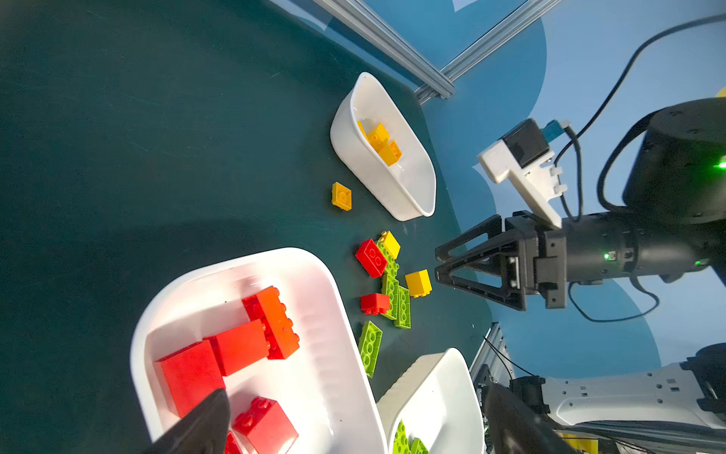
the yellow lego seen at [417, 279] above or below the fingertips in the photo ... above
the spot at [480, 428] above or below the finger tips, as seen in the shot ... below
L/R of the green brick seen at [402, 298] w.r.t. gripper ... right
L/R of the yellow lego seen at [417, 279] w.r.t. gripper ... right
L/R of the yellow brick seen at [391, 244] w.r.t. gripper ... right
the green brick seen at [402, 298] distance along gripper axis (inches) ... 11.4
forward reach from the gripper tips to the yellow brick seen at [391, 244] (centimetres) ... 33.3
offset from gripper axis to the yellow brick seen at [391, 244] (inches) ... right: 2.4, down: 4.3
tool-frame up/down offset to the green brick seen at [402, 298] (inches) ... down: 7.2
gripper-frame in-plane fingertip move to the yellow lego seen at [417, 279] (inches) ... right: 4.4, down: 6.9
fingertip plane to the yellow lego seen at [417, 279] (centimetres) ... 33.0
